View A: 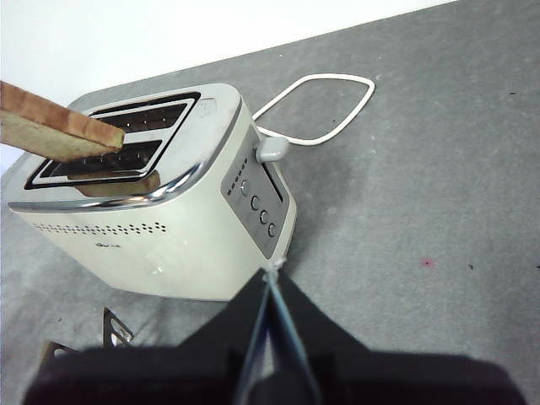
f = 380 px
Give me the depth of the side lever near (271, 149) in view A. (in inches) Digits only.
13.4
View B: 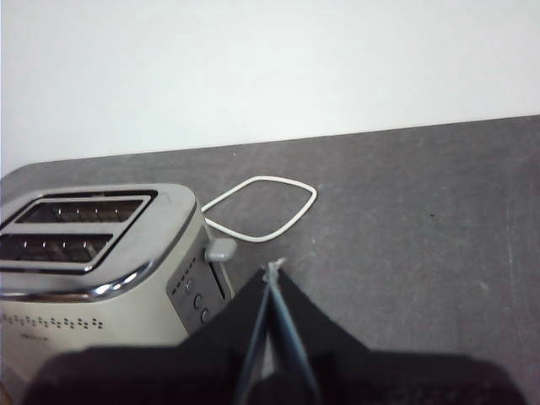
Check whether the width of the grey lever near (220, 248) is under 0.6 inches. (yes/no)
No
